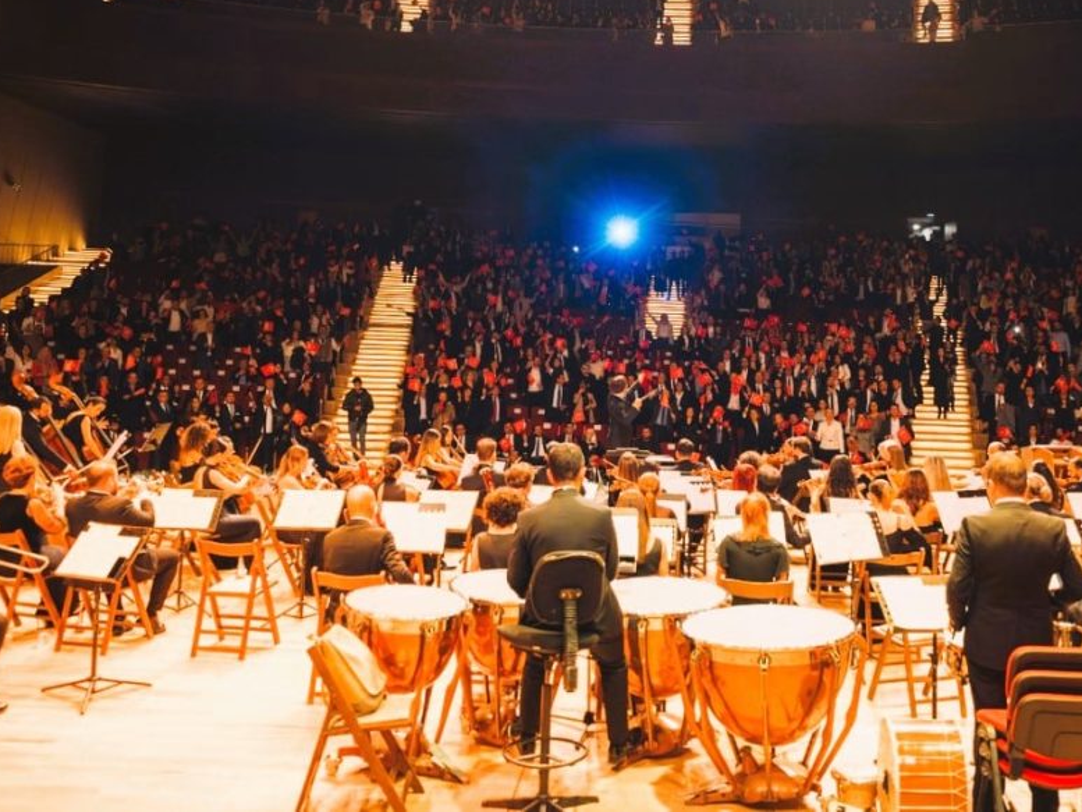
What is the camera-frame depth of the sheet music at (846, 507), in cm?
790.2
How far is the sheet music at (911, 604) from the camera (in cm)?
557.8
